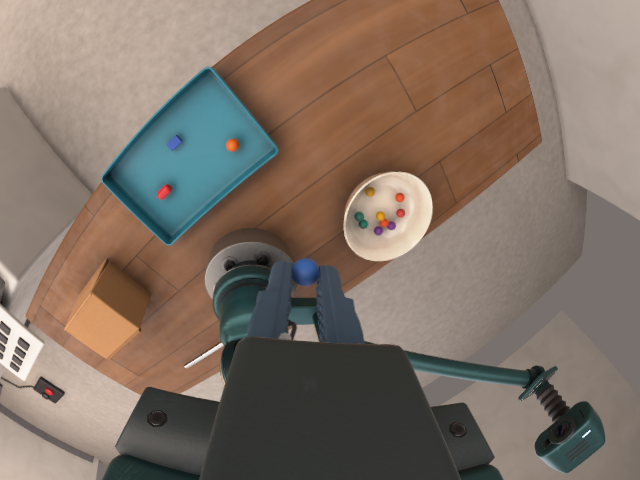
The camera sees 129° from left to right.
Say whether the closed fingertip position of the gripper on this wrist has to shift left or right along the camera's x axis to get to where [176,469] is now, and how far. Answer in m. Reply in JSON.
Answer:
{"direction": "left", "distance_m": 0.018}

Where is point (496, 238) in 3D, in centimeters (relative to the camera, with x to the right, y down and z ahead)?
(126.1, -1.1, 176.5)

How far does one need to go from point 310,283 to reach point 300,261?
0.013 metres

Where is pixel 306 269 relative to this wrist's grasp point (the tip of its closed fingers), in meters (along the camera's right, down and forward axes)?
(0.002, -0.006, -0.014)

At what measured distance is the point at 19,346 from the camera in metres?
0.538

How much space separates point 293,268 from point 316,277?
0.014 meters

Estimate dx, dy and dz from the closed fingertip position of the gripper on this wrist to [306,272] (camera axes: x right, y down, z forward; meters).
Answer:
(0.002, -0.004, -0.014)

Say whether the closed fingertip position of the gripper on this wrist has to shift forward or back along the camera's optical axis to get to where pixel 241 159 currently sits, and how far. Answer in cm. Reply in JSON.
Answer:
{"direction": "forward", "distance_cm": 20.8}

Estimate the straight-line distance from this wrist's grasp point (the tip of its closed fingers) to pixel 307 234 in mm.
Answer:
296

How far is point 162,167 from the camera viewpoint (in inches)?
13.81

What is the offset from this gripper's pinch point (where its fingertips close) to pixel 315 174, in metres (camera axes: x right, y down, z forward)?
(0.002, -0.118, 0.246)

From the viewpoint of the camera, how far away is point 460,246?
1.708 meters

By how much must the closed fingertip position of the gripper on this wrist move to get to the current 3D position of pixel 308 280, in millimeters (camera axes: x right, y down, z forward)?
(3, 1, -13)

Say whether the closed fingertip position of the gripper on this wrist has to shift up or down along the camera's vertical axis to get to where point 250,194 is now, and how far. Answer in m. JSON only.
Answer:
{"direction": "up", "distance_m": 0.088}

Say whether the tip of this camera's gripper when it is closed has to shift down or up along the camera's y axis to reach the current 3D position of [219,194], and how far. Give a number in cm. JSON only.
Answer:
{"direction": "up", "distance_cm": 8.7}

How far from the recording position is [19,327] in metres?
0.507

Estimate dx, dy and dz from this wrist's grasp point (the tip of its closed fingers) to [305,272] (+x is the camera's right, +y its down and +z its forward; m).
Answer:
(0.001, -0.004, -0.014)

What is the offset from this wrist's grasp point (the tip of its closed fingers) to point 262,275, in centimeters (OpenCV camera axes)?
(-6.5, 2.4, 19.5)

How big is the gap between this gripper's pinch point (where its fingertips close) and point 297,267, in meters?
0.014

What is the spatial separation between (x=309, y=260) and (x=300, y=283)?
1.4 cm
